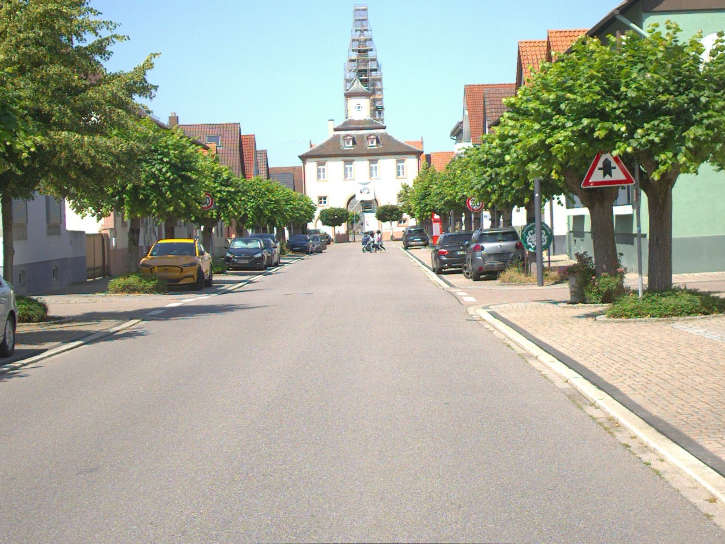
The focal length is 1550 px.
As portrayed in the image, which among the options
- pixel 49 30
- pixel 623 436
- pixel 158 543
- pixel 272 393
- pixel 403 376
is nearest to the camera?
pixel 158 543

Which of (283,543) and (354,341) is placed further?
(354,341)

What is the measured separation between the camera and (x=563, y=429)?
40.5 ft

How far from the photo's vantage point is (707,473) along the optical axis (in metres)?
9.87

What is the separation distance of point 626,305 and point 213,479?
66.2 feet

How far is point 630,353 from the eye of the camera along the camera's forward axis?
18676 mm

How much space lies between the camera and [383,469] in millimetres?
10114

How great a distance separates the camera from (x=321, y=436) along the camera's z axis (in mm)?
11855

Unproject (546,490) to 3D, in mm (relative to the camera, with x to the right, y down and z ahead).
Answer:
(1120, 1317, 9424)

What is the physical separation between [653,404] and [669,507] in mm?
5006

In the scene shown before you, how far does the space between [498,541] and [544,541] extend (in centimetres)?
24

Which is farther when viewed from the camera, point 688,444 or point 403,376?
point 403,376

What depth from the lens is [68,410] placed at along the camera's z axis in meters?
14.5

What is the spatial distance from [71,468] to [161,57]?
815 inches

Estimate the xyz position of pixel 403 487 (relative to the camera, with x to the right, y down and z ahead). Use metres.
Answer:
(0.25, 1.30, 9.46)

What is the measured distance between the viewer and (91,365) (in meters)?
19.7

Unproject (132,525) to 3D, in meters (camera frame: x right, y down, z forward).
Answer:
(-1.23, 1.35, 8.31)

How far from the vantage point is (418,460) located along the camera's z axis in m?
10.6

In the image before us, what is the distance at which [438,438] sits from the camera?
1179 centimetres

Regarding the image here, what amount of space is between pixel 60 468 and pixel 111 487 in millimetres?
1151

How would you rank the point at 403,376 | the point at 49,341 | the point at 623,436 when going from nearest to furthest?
the point at 623,436
the point at 403,376
the point at 49,341

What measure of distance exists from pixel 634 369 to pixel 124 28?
1631cm

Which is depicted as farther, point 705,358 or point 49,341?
point 49,341
